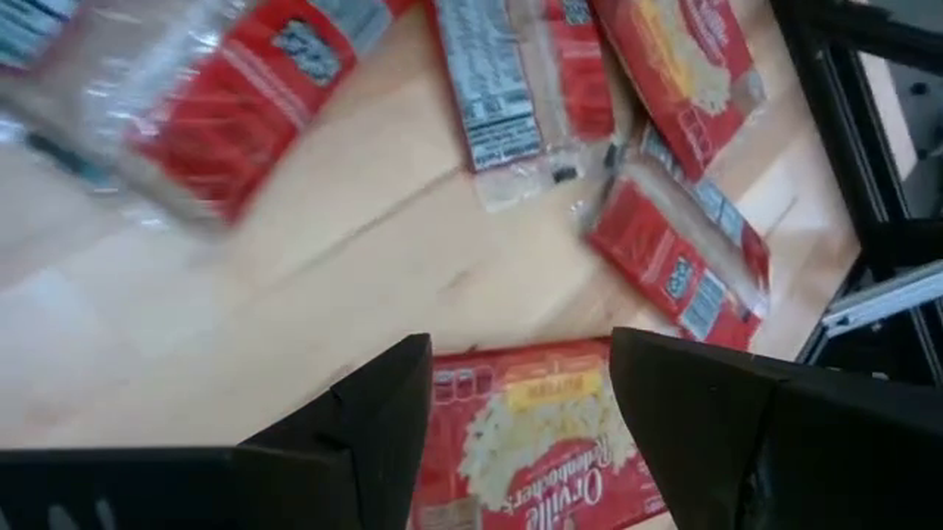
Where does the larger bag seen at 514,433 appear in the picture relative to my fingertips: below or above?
Below.
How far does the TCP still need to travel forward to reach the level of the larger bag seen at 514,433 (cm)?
9.6cm.
